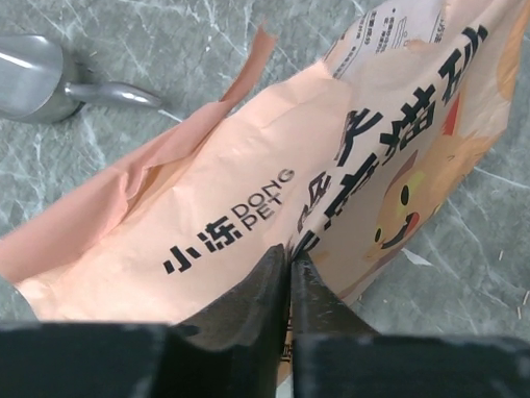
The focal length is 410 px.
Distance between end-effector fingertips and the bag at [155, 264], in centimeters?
5.3 cm
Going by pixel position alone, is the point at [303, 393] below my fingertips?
yes
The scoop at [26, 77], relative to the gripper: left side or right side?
left
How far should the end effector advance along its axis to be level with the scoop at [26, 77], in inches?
10.2 in
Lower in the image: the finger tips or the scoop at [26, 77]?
the finger tips
